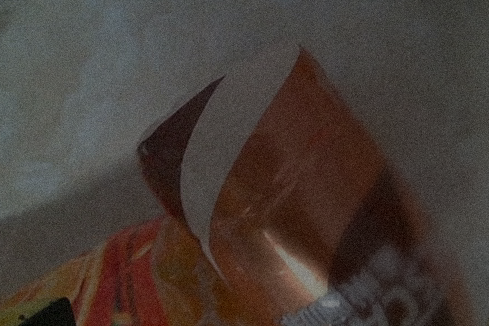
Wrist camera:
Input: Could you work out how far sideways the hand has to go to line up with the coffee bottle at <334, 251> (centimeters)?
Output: 1.2cm to the right.
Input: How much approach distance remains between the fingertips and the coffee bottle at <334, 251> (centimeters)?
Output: 1.0cm.
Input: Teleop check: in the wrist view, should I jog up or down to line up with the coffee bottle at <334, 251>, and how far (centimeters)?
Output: 1.0cm up.
